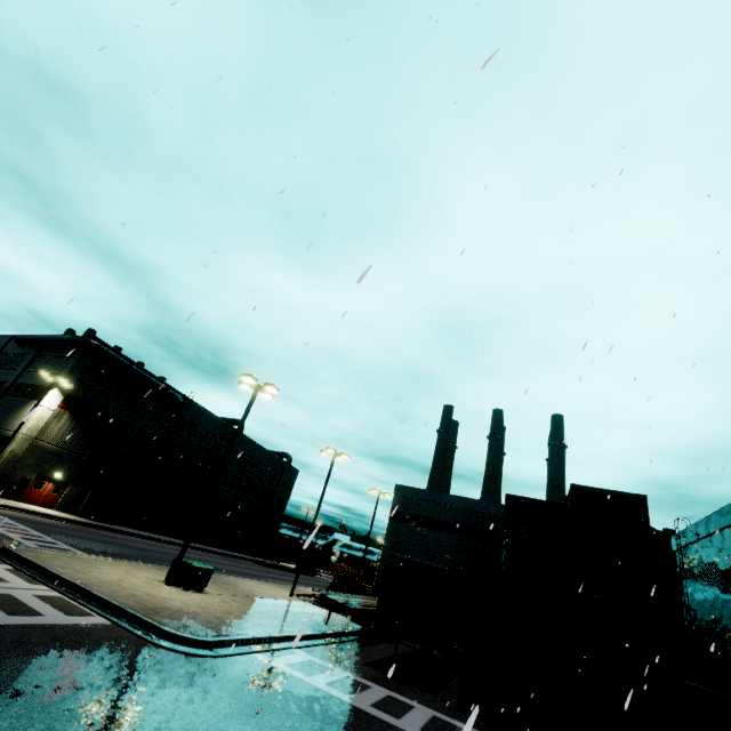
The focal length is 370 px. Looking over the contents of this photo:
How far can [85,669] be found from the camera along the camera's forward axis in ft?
23.3

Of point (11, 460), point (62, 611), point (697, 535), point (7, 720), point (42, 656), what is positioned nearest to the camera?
point (7, 720)

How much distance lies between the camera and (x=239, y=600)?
17562mm

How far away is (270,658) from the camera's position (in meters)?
11.2

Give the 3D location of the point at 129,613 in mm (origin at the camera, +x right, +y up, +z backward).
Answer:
(-6761, -7121, -10477)

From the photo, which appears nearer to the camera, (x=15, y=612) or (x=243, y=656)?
(x=15, y=612)

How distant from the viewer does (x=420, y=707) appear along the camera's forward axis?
11.0 m

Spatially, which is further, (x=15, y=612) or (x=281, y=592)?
(x=281, y=592)

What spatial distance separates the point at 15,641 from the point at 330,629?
42.7ft

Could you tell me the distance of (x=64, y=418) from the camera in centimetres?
3319

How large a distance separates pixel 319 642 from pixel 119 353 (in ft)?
113

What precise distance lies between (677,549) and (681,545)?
620mm

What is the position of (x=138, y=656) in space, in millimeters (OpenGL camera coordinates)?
(-5253, -6735, -8469)

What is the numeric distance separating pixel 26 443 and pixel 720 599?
49.8 m

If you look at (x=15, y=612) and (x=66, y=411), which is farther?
(x=66, y=411)

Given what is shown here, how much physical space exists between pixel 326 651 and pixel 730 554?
22.0 m

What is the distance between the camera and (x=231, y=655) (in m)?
10.3

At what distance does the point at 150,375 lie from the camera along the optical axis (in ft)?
132

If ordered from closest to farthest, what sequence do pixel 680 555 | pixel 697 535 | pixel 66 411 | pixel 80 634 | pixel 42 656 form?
1. pixel 42 656
2. pixel 80 634
3. pixel 697 535
4. pixel 680 555
5. pixel 66 411

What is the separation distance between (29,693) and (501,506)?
32701 mm

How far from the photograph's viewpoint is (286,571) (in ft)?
166

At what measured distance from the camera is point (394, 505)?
35.8 meters

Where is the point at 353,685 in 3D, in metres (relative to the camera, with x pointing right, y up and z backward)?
(-0.36, -9.71, -11.08)
